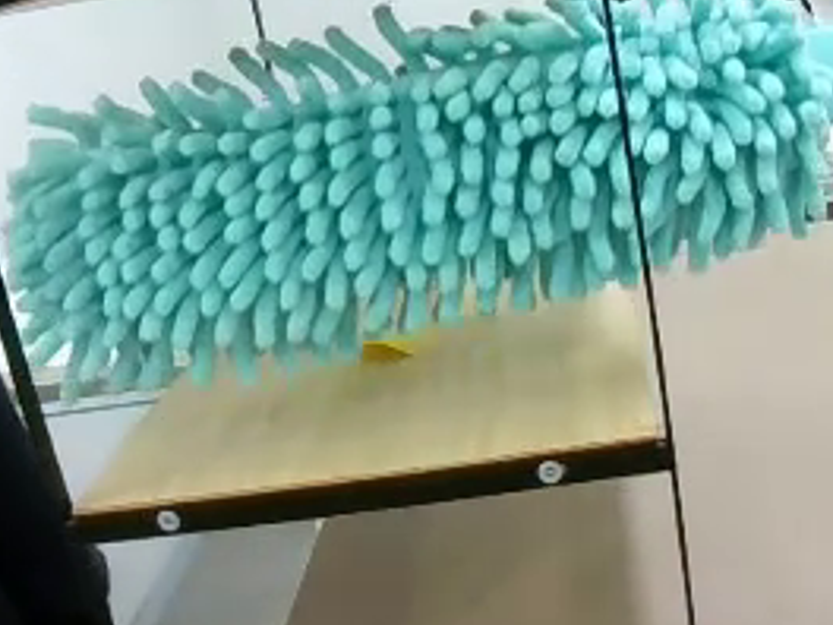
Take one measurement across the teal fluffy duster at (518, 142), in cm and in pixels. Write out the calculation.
Real size ≈ 27.4 cm
Edge pixels: (11, 271), (819, 67)
Apparent size = √((819 - 11)² + (271 - 67)²) = 833 px
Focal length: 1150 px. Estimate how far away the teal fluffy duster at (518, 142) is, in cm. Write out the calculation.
Distance = focal length × real size / apparent size = 1150 × 27.4 / 833 = 37.8 cm
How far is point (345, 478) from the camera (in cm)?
35.9
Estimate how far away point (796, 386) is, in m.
0.75
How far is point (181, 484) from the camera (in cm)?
37.3
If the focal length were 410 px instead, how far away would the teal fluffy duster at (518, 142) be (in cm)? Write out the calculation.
Distance = focal length × real size / apparent size = 410 × 27.4 / 833 = 13.5 cm
